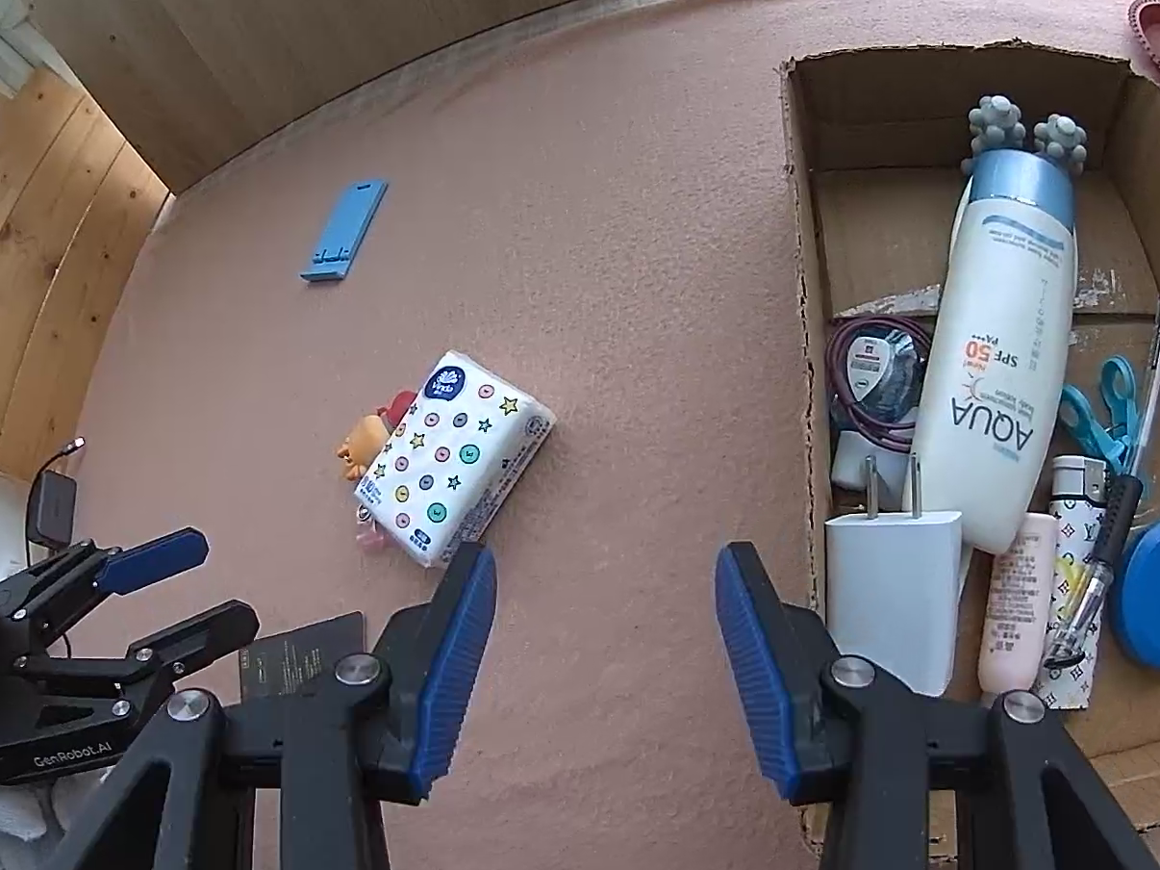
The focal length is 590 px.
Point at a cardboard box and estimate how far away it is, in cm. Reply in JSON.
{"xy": [875, 120], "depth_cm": 20.8}
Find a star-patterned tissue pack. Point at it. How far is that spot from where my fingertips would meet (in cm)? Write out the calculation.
Where the fingertips would meet: pixel (607, 566), depth ≈ 12.9 cm
Star-patterned tissue pack: pixel (464, 442), depth ≈ 22.1 cm
Ahead = object depth - fingertip depth = 22.1 - 12.9 = 9.2 cm
Right of the fingertips ≈ -5.4 cm
Down from the fingertips ≈ -2.2 cm
Straight-line distance = √(ahead² + right² + down²) = √(9.2² + (-5.4)² + (-2.2)²) = 10.9 cm
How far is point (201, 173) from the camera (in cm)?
51.4
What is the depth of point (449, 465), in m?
0.219
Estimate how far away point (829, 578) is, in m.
0.141
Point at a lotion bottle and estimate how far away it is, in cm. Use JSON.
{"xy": [1003, 316], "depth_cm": 14.8}
